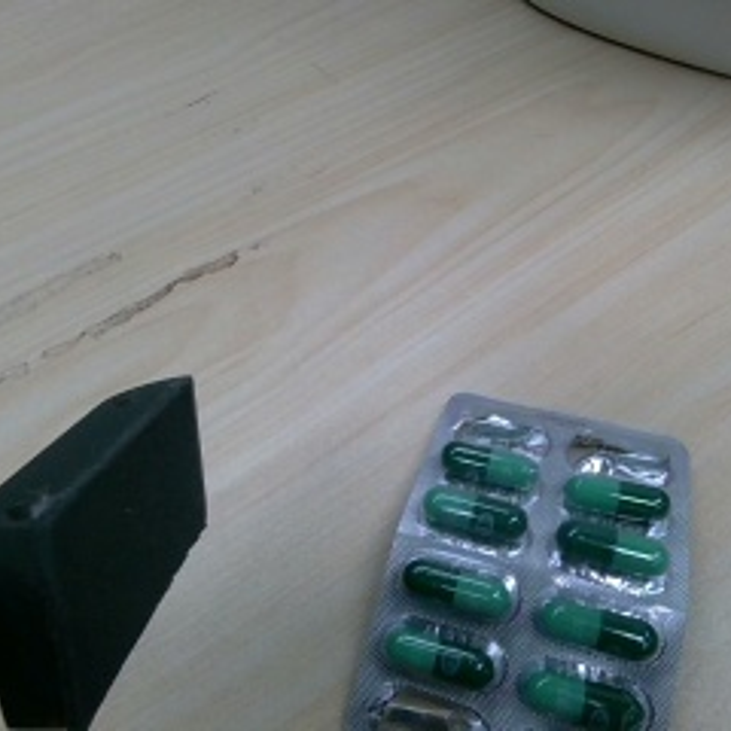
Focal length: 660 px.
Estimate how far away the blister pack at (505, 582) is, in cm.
13.0
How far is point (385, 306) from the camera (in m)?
0.18
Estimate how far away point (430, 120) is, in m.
0.23
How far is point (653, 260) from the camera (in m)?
0.19
